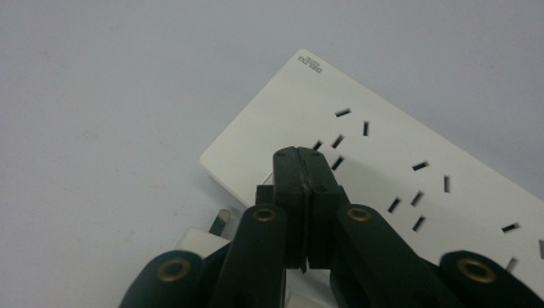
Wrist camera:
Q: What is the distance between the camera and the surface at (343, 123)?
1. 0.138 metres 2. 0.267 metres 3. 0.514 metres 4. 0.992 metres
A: 1
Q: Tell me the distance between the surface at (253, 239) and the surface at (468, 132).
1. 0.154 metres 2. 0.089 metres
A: 1
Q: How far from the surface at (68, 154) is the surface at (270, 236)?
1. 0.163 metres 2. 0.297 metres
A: 1
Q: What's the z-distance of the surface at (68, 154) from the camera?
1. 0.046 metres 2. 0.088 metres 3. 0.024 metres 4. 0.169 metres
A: 4
